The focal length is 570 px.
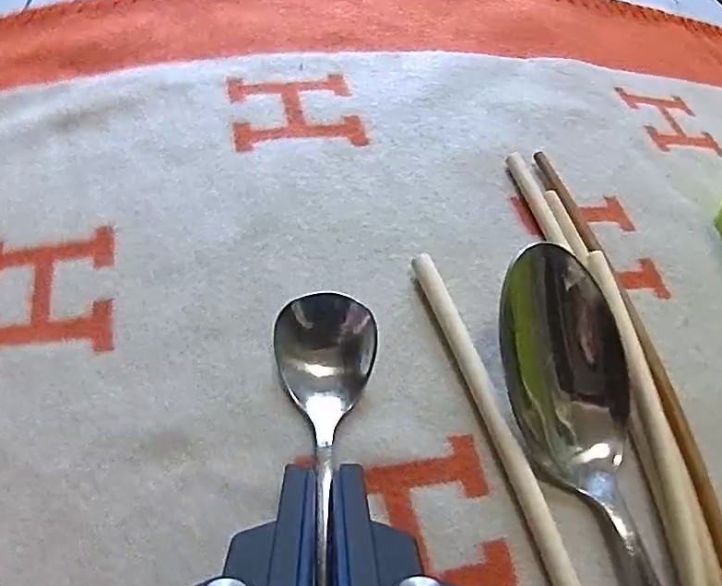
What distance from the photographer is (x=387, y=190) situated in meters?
0.182

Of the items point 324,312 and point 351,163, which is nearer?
point 324,312

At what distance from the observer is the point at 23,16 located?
233 millimetres

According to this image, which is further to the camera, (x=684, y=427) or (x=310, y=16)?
(x=310, y=16)

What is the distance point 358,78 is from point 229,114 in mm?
54

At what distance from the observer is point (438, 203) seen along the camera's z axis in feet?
0.597

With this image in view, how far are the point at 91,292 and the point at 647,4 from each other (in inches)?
15.18

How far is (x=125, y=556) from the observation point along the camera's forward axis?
0.113m

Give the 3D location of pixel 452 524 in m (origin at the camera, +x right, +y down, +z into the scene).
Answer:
(0.022, 0.055, 0.127)

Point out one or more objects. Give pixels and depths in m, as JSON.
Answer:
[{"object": "small spoon", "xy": [325, 343], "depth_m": 0.143}, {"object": "big spoon", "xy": [567, 366], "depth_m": 0.133}, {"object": "blanket", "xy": [46, 467], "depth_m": 0.121}]

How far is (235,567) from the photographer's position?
8.5cm

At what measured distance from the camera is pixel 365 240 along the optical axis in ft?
0.557

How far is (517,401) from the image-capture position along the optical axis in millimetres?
132

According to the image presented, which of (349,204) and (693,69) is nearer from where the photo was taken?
(349,204)

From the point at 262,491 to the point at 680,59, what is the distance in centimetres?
31.5

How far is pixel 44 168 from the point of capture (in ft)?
0.573

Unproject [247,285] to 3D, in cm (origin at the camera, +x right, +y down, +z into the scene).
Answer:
(-3.2, -0.2, 15.7)

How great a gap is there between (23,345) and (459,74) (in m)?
0.193
